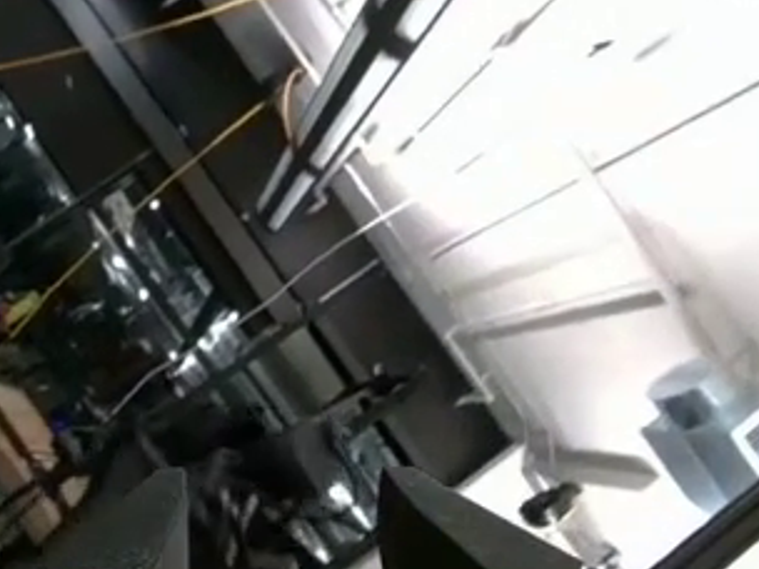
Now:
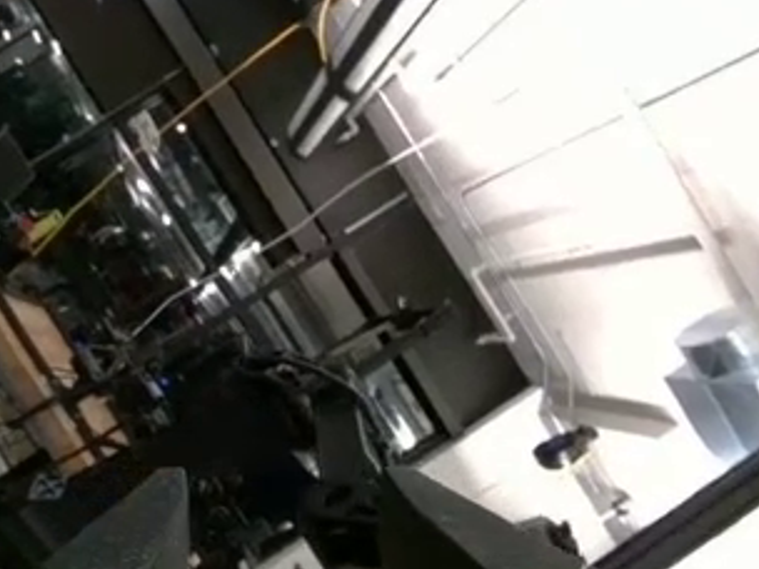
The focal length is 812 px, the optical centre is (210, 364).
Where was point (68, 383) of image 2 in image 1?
[49, 465]
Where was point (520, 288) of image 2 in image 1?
[494, 348]
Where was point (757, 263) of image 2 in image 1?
[720, 315]
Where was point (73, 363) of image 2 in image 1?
[53, 445]
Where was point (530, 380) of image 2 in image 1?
[511, 438]
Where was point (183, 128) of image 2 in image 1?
[156, 205]
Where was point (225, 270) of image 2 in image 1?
[204, 343]
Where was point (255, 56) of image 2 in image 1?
[223, 135]
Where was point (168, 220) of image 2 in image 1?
[145, 295]
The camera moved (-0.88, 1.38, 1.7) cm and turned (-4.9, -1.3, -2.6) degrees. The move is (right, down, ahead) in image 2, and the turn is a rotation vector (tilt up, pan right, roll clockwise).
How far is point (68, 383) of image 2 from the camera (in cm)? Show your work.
In image 1: (49, 465)
Lens distortion: small
Without the rotation = (49, 465) rotated by (4.9, 1.3, 2.6) degrees = (66, 388)
Shift in y = 388 - 383 = 5 px, too small to triangulate
Depth by eye: about 236.8 cm
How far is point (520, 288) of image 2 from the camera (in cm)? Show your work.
In image 1: (494, 348)
Lens distortion: small
Without the rotation = (494, 348) rotated by (4.9, 1.3, 2.6) degrees = (518, 291)
Shift in y = 291 - 288 = 3 px, too small to triangulate
Depth by eye: about 452.8 cm
